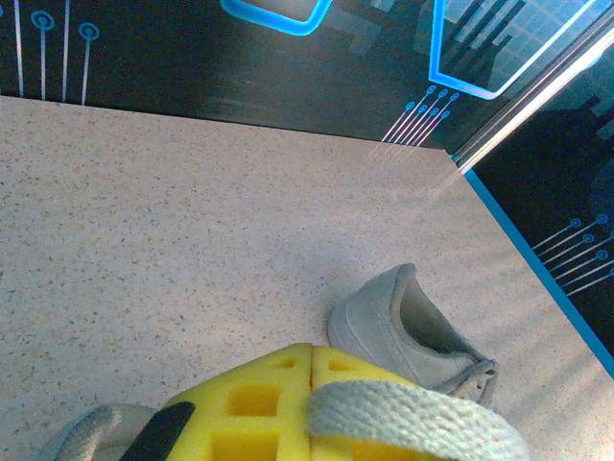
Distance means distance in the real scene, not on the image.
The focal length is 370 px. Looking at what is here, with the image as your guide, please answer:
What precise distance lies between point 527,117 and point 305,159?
53.7 centimetres

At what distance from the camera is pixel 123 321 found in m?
0.305

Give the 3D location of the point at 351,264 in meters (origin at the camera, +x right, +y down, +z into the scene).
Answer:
(0.057, 0.044, 0.478)

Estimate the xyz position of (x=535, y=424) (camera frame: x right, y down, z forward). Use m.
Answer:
(0.292, 0.248, 0.472)

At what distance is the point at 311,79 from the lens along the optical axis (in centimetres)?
52.4

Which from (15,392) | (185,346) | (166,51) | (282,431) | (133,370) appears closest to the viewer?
(282,431)

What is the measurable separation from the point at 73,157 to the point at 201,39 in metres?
0.187

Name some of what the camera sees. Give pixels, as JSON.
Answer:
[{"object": "flat white lace", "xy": [413, 420]}]

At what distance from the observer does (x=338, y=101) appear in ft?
1.911

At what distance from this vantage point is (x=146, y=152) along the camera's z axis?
42.1 centimetres

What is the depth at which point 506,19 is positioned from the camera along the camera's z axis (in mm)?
578

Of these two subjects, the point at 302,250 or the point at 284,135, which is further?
the point at 284,135

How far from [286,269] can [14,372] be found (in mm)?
250

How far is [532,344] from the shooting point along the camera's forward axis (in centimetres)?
57.2

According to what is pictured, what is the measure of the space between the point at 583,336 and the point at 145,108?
83.8 cm

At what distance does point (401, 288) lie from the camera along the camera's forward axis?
0.333 m

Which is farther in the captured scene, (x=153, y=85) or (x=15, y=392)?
(x=153, y=85)

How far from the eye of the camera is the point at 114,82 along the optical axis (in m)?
0.414
